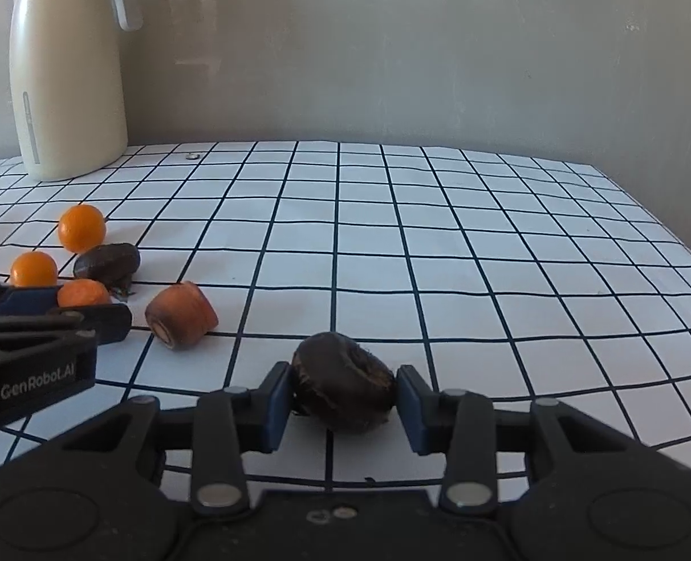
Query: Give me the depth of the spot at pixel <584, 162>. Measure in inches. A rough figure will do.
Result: Roughly 20 in from the viewpoint.
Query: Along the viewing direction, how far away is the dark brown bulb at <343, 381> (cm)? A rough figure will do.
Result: Approximately 13 cm.
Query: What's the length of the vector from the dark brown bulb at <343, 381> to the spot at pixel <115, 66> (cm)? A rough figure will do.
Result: My estimate is 43 cm.
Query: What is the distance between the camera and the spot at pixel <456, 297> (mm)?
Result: The depth is 247 mm.
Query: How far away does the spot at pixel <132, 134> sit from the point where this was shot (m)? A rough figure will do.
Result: Maybe 0.48 m.
